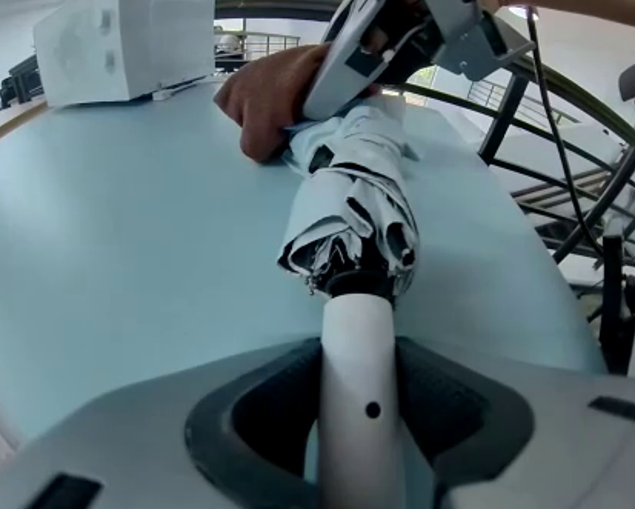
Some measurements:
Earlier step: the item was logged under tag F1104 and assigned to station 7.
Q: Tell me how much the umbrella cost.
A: The photo doesn't show the umbrella's price, so I can't tell.
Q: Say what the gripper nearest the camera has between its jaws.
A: The white handle of the umbrella is between its jaws.
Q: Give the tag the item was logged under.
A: F1104
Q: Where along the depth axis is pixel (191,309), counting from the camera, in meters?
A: 0.128
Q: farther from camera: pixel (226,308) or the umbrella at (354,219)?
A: pixel (226,308)
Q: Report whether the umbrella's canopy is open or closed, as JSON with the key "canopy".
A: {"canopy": "closed"}
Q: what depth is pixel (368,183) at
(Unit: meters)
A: 0.107
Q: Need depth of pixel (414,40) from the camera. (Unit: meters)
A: 0.117
